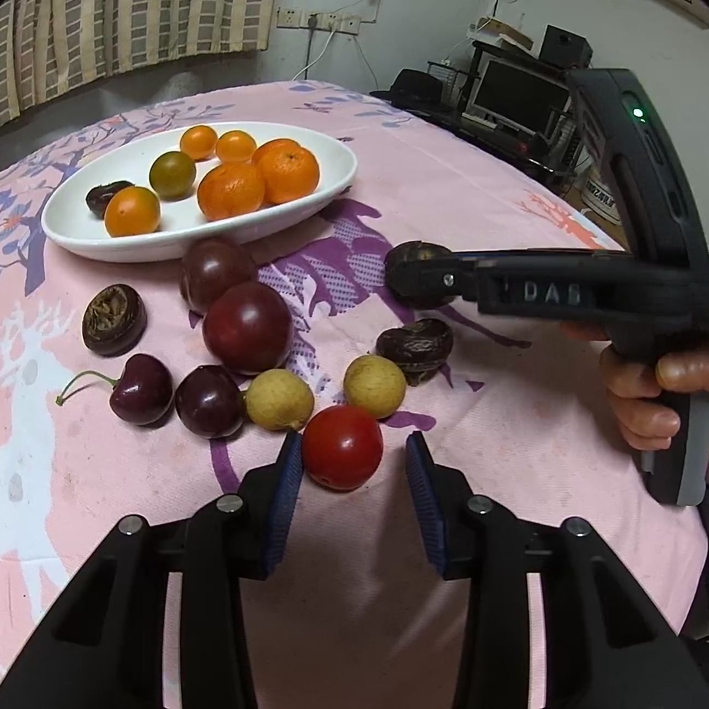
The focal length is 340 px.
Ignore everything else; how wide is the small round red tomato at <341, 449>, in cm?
about 2.8cm

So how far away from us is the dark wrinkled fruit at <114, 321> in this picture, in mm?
about 131mm

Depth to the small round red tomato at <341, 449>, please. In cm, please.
about 10.8cm

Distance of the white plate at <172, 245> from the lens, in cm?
about 14.1cm

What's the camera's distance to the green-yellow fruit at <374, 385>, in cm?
about 12.7cm

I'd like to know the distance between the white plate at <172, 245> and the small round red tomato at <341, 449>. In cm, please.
about 12.5cm

